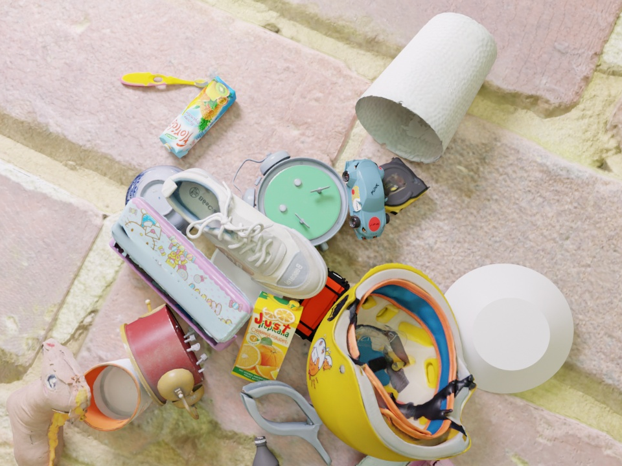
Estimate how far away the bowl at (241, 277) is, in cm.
81.9
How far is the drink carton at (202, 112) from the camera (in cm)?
85.4
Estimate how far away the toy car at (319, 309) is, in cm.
80.4
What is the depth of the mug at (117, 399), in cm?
77.6
